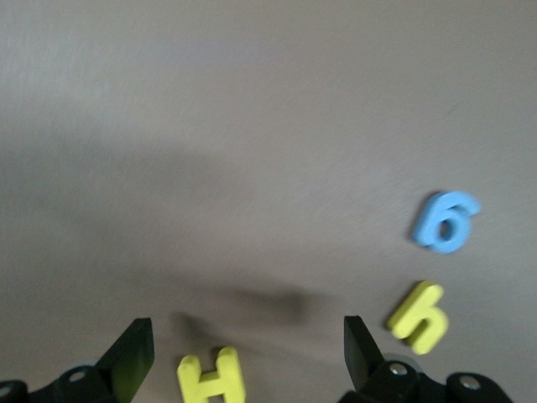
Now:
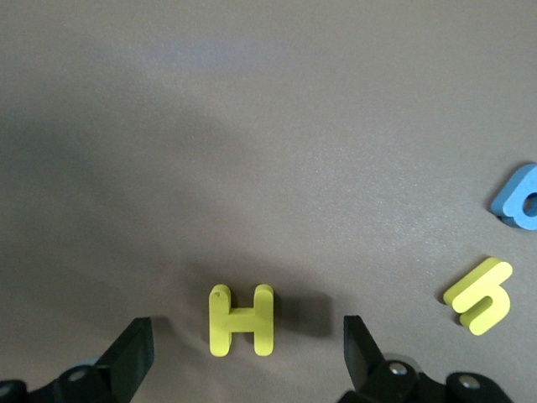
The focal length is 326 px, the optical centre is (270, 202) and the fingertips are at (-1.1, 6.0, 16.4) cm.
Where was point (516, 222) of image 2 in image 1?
[436, 246]
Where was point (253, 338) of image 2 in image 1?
[223, 398]
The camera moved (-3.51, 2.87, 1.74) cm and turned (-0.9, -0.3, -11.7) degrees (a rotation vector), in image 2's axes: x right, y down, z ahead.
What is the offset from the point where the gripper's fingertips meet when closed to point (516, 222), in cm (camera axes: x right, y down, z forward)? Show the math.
In image 1: (436, 246)
Lens distortion: small
Corrected for the turn = (436, 246) rotated by (0.9, 0.3, 11.7) degrees = (426, 274)
Shift in x = 426 − 516 = -90 px
Pixels from centre = 426 − 270 = 156 px
Depth = (focal length × move right − pixels from centre × move ahead) / shift = (326 × (-3.51) − 156 × 1.74) / (-90) = (-1144.26 − 271.44) / (-90) = -1415.7 / (-90) = 15.7 cm
Right of the camera ≈ 12.0 cm
Down from the camera ≈ 0.9 cm
Offset = (right, down, depth) − fingertips = (12.0, 0.9, 15.7) − (-1.1, 6.0, 16.4) = (13.1, -5.1, -0.7) cm
Between the fingers? no
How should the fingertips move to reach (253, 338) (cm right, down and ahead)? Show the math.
In image 1: (223, 398)
Lens distortion: small
Corrected for the turn = (223, 398) rotated by (0.9, 0.3, 11.7) degrees = (187, 378)
Shift in x = 187 − 253 = -66 px
Pixels from centre = 187 − 270 = -83 px
Depth = (focal length × move right − pixels from centre × move ahead) / shift = (326 × (-3.51) − (-83) × 1.74) / (-66) = (-1144.26 − (-144.42)) / (-66) = -999.84 / (-66) = 15.1 cm
Right of the camera = (x − centre x) × depth / focal length = (253 − 270) × 15.1 / 326 = -0.8 cm
Down from the camera = (y − centre y) × depth / focal length = (338 − 202) × 15.1 / 326 = 6.3 cm
Offset = (right, down, depth) − fingertips = (-0.8, 6.3, 15.1) − (-1.1, 6.0, 16.4) = (0.3, 0.3, -1.3) cm
Between the fingers? yes
